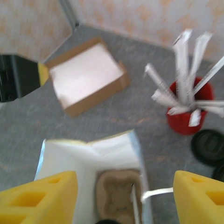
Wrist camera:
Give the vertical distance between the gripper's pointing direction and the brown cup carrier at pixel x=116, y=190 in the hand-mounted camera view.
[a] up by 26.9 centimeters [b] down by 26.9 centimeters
b
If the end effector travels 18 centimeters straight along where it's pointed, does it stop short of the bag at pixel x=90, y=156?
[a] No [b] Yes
a
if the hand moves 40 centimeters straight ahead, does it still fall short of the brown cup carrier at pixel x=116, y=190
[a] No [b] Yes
a
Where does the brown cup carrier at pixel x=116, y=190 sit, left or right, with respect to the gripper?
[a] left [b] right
a
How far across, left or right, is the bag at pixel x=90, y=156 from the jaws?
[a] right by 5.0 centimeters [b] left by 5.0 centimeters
b
